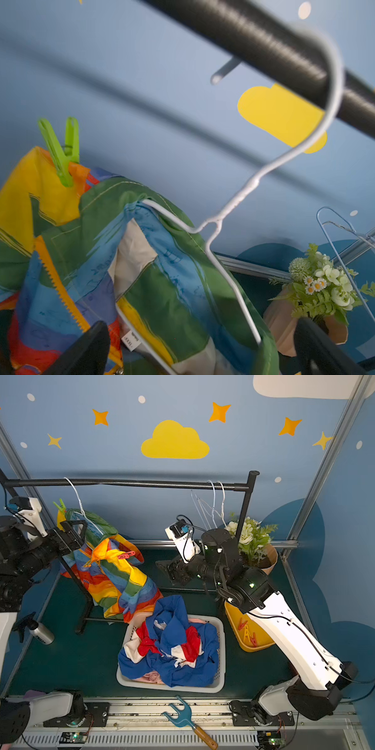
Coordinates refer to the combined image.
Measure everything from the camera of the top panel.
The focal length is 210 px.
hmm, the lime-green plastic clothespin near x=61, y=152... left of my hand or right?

I'd say left.

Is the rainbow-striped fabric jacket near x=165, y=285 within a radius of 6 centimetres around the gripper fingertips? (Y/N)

N

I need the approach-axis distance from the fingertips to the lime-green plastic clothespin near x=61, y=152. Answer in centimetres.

11.4 centimetres in the pointing direction.

